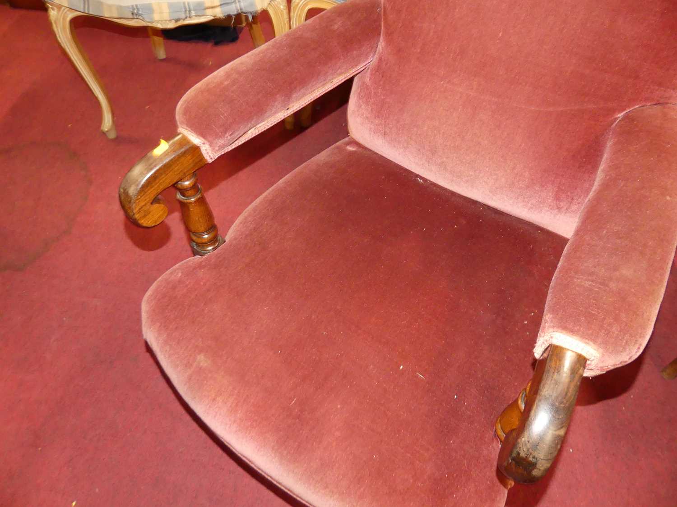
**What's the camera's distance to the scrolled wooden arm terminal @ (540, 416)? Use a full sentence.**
The scrolled wooden arm terminal @ (540, 416) sits 25.9 inches from the camera.

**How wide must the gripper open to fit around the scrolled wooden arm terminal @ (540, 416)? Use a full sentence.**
Width-wise, the scrolled wooden arm terminal @ (540, 416) comes in at 2.3 inches.

